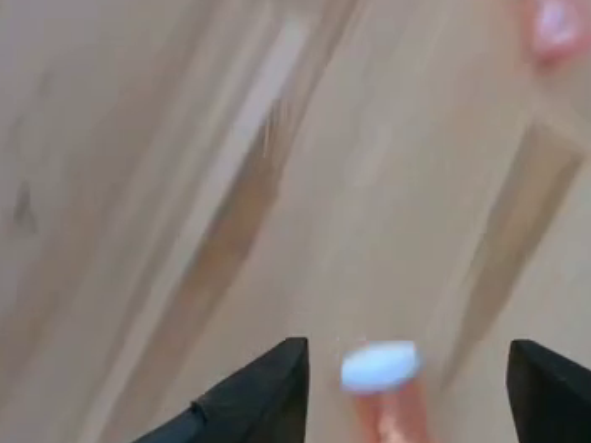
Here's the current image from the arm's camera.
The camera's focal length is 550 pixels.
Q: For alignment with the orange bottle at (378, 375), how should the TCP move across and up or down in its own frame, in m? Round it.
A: 0.01 m left and 0.05 m down
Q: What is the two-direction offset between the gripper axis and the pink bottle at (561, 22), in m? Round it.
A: 0.07 m right and 0.08 m up
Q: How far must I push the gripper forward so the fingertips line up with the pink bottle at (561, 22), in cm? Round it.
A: 16 cm
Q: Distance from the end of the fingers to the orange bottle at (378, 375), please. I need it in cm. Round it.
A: 9 cm
